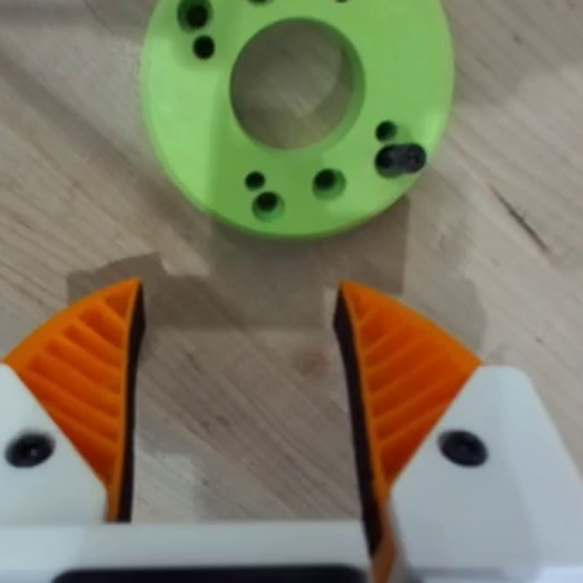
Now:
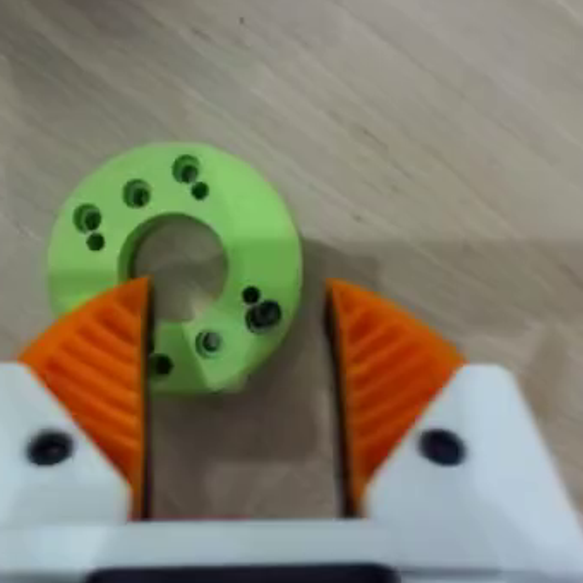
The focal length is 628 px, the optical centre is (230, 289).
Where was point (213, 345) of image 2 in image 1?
[332, 184]
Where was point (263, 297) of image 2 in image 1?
[399, 136]
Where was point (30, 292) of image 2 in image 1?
[106, 96]
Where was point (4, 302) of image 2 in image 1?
[75, 107]
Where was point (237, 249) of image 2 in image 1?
[378, 74]
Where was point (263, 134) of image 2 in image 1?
out of view
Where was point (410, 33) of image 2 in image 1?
out of view
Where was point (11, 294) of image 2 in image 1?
[83, 96]
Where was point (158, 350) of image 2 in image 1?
[269, 188]
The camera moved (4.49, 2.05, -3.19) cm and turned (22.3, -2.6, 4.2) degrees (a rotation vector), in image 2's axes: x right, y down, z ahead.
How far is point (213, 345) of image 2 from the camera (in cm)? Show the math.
Match in image 1: (332, 184)
Lens distortion: small
With the camera's turn undone = (332, 184) rotated by (-22.3, 2.6, -4.2) degrees = (364, 423)
Shift in x = 364 − 213 = 151 px
Pixels from centre = 364 − 230 = 134 px
Depth = (focal length × move right − pixels from centre × move ahead) ÷ shift = (628 × 4.49 − 134 × (-3.19)) ÷ 151 = (2819.72 − (-427.46)) ÷ 151 = 3247.18 ÷ 151 = 21.5 cm
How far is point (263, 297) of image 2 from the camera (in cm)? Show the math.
Match in image 1: (399, 136)
Lens distortion: small
With the camera's turn undone = (399, 136) rotated by (-22.3, 2.6, -4.2) degrees = (424, 371)
Shift in x = 424 − 263 = 161 px
Pixels from centre = 424 − 230 = 194 px
Depth = (focal length × move right − pixels from centre × move ahead) ÷ shift = (628 × 4.49 − 194 × (-3.19)) ÷ 161 = (2819.72 − (-618.86)) ÷ 161 = 3438.58 ÷ 161 = 21.4 cm
